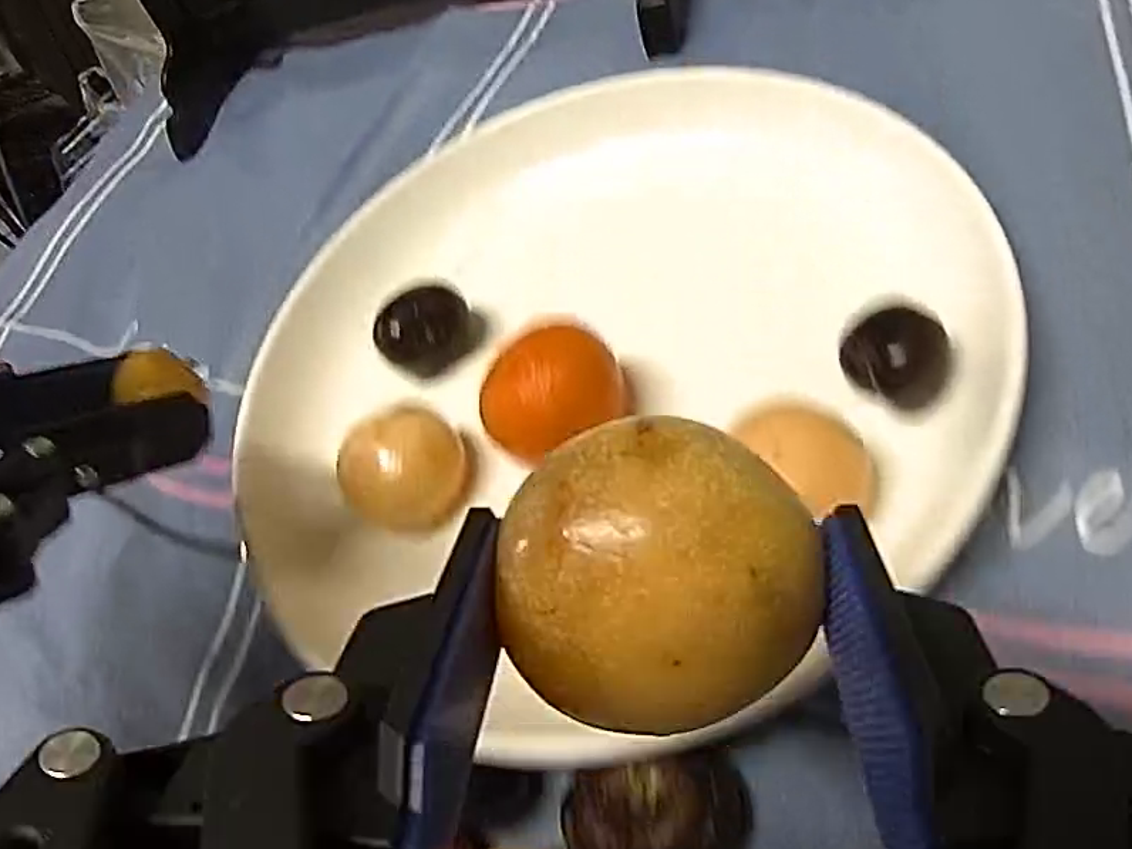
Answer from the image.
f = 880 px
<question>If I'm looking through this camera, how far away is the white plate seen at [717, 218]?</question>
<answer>12 in</answer>
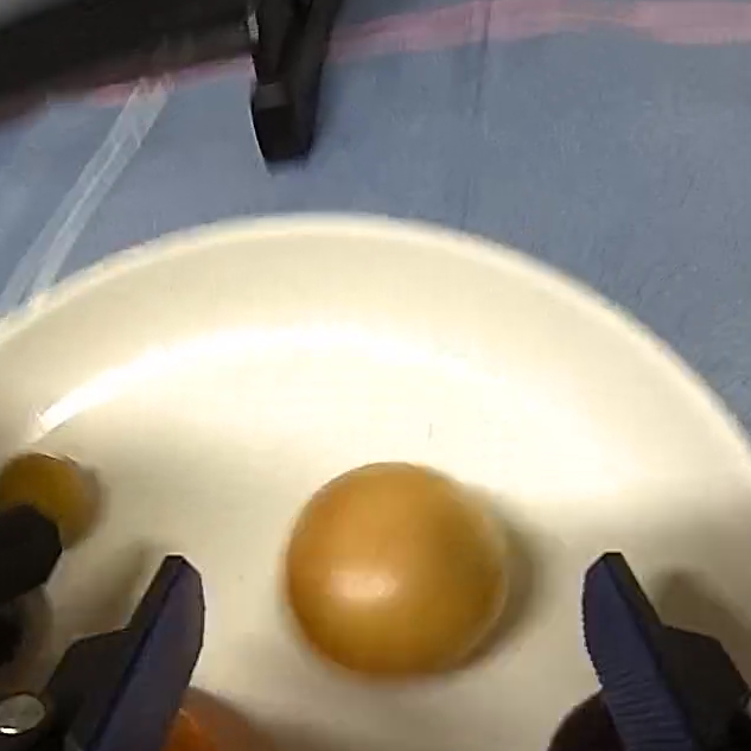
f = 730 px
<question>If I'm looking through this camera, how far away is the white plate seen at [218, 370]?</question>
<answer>8 in</answer>
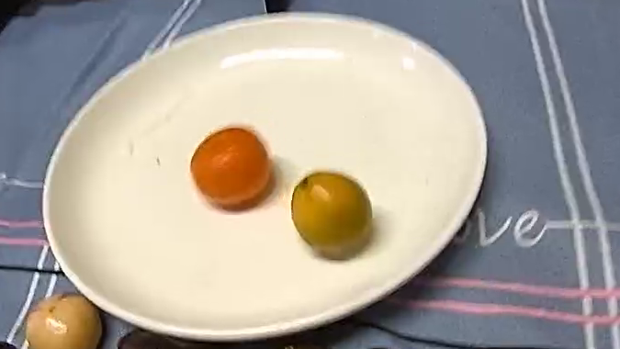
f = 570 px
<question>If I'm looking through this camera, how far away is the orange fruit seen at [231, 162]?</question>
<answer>12 in</answer>
